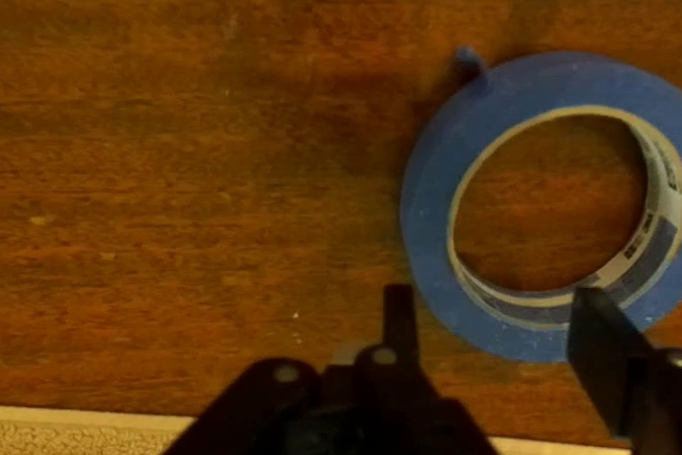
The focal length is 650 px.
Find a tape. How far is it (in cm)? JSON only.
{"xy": [550, 86], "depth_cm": 19.8}
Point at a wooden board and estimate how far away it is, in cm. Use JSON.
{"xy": [116, 114], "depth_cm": 21.3}
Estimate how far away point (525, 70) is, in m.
0.20
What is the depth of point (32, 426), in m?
0.26
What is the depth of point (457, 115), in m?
0.20
